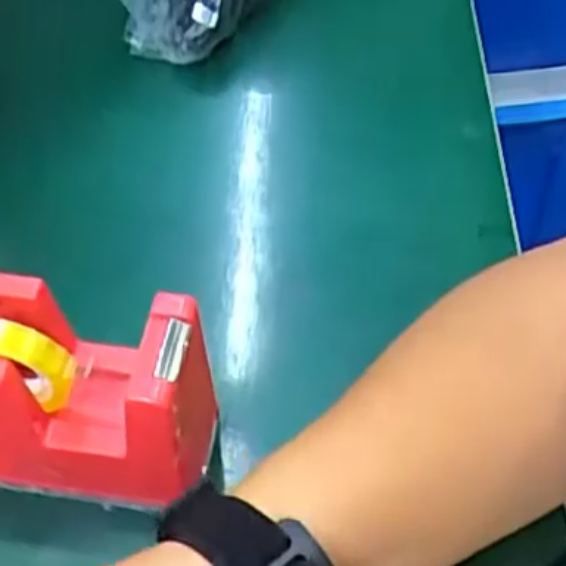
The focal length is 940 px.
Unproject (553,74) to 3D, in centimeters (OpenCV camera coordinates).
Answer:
(30.0, -23.1, 106.7)

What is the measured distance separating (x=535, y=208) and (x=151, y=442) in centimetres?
46.1

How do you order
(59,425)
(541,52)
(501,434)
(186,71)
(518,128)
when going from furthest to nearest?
(541,52), (518,128), (186,71), (59,425), (501,434)

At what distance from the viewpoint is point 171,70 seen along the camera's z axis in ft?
1.80

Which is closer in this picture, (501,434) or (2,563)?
(501,434)

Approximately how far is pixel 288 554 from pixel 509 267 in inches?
5.61

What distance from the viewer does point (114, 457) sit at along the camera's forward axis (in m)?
0.34

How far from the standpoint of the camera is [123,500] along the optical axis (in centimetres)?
36.5

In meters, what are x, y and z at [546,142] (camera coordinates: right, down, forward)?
(0.181, -0.097, 0.660)

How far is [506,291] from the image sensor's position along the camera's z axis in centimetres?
33.3

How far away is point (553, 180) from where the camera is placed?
0.69 m

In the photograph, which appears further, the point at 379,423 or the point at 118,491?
the point at 118,491

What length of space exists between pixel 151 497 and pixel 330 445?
0.317 feet

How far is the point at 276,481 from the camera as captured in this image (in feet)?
0.94

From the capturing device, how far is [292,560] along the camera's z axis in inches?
10.20

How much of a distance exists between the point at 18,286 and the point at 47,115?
28.4 centimetres

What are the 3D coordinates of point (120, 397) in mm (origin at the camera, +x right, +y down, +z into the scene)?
(-63, 44, 364)

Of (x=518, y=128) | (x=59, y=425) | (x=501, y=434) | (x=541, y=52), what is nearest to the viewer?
(x=501, y=434)

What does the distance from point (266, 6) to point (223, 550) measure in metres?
0.39

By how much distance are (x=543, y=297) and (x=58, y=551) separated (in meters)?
0.20

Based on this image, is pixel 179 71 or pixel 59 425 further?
pixel 179 71

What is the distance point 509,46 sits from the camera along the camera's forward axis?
1.01 m

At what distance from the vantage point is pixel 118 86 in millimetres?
577
